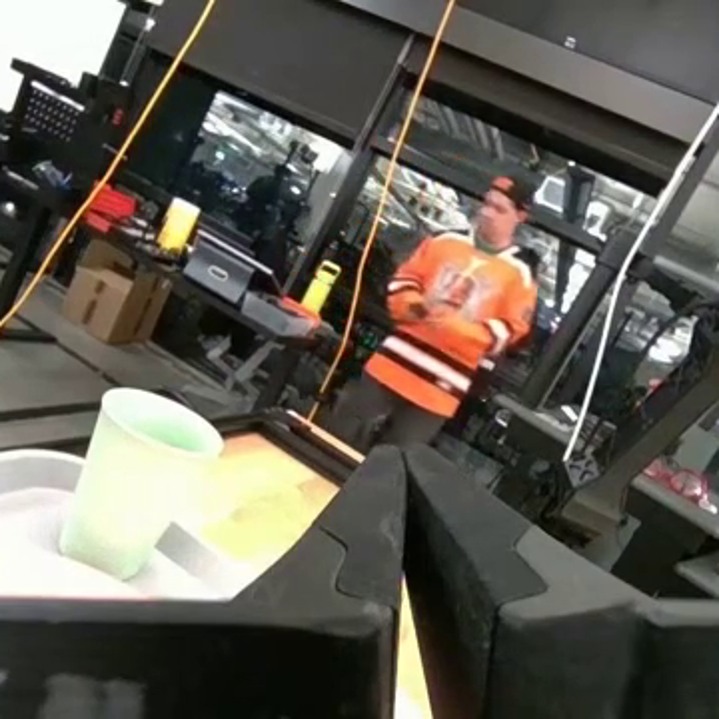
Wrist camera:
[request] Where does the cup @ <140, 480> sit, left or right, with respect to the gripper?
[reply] left
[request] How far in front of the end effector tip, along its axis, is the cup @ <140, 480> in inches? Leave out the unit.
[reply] 9.8
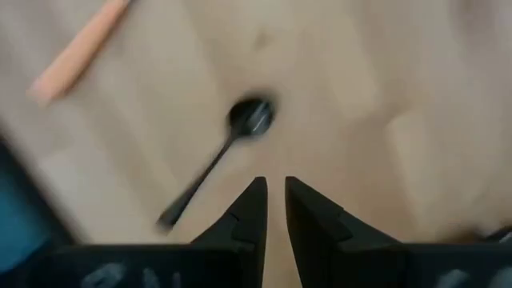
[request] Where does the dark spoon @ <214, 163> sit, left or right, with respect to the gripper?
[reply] left
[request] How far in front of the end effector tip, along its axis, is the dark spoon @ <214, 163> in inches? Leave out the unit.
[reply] 5.4
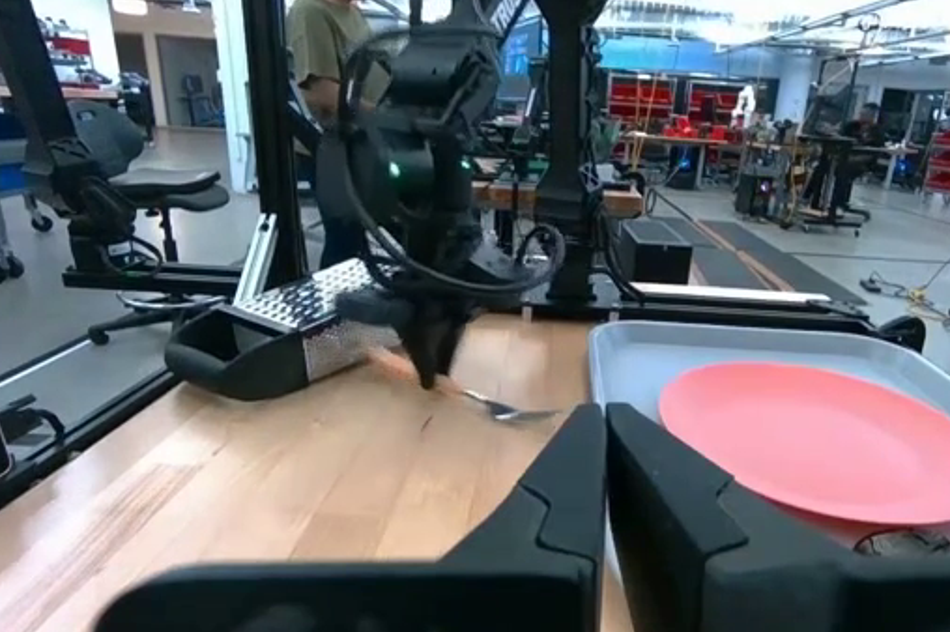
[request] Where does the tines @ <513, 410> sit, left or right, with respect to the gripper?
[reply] left
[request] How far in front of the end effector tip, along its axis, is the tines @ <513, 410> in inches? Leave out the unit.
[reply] 14.9
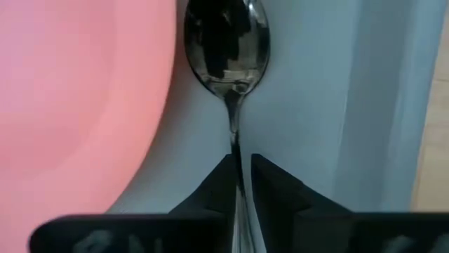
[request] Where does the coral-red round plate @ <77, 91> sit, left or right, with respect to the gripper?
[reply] left
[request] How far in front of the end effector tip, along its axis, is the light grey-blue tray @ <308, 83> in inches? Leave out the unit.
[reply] 0.4
